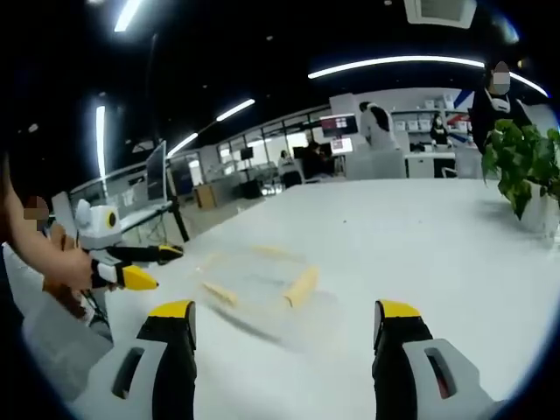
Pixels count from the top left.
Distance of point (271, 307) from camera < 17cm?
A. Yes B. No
B

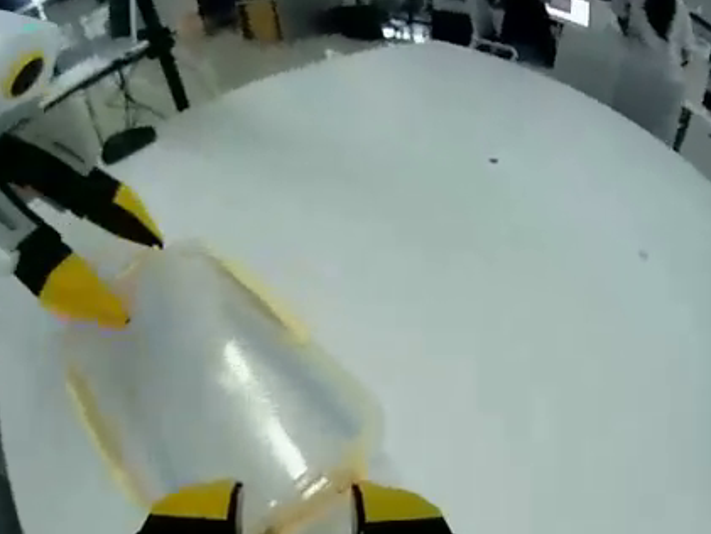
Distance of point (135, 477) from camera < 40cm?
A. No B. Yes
B

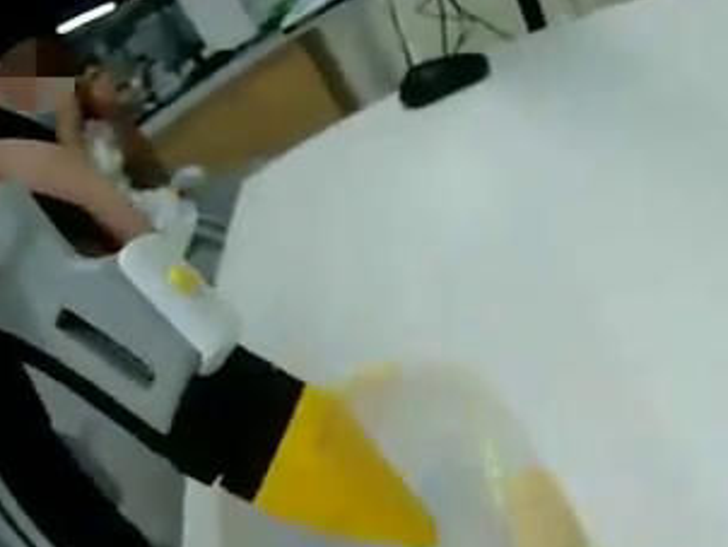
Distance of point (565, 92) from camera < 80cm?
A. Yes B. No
A

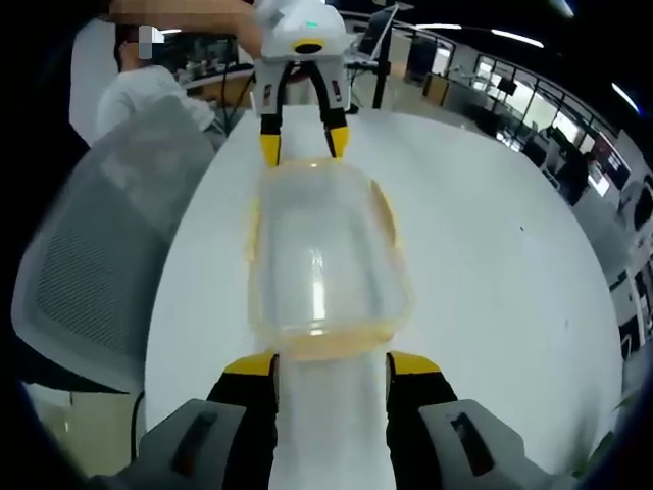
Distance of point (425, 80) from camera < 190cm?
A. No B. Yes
A

